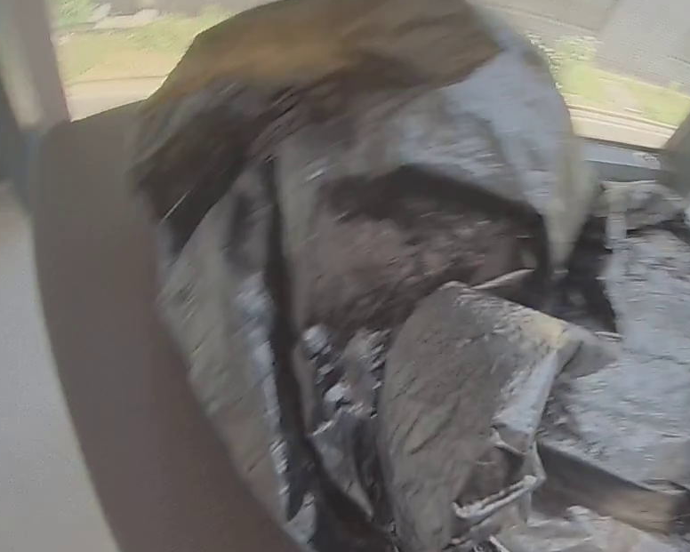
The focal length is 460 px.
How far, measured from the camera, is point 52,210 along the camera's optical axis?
9.51 inches

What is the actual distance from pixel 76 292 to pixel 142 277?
0.111 feet

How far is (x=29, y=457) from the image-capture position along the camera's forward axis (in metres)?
0.548

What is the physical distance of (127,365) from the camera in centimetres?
20.4

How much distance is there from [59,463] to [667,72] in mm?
1395

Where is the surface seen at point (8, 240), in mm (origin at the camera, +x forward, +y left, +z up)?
(723, 585, 70)

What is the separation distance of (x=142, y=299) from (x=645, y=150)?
1.295 metres

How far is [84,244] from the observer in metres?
0.228

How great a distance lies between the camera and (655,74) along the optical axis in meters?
0.884

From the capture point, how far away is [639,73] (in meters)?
0.883

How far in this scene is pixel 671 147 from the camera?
1.053 meters

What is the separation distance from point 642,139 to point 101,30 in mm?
1244

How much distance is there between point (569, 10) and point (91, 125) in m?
0.858

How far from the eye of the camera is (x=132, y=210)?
242 mm

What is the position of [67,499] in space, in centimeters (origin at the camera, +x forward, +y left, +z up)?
(52.7, 37.5, -27.9)

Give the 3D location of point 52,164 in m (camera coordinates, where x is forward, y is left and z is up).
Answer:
(0.262, 0.180, 0.070)

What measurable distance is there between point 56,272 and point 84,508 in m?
0.469

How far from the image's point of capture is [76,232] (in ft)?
0.760
